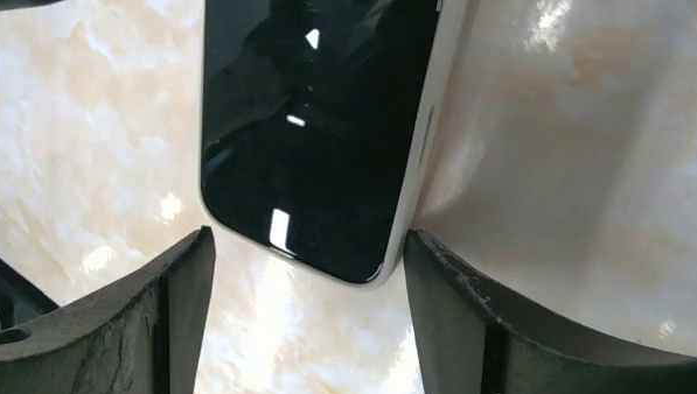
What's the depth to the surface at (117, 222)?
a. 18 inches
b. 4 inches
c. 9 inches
c

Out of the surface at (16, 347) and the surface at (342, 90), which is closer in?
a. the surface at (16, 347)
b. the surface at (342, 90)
a

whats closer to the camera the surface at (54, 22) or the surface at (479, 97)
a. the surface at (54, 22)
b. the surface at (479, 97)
b

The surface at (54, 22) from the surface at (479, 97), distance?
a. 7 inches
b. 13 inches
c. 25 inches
a

